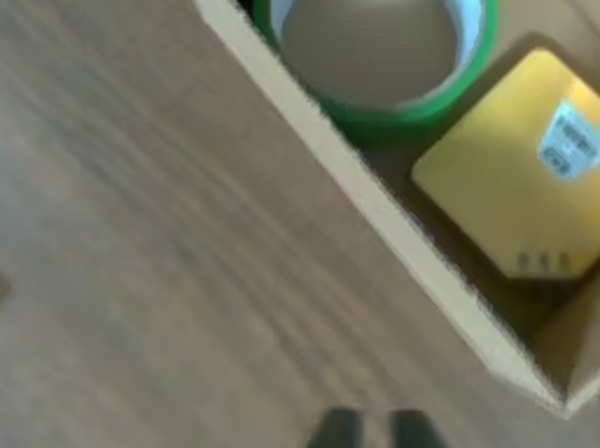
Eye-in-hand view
Assess: is the white barcode label too wide for a finger spread of 1.1 centimetres?
[A] Yes
[B] No
-> [A] Yes
Which way should someone move the white barcode label so it appears centred left-to-right in the photo, with the camera unchanged?
[A] right
[B] left
-> [B] left
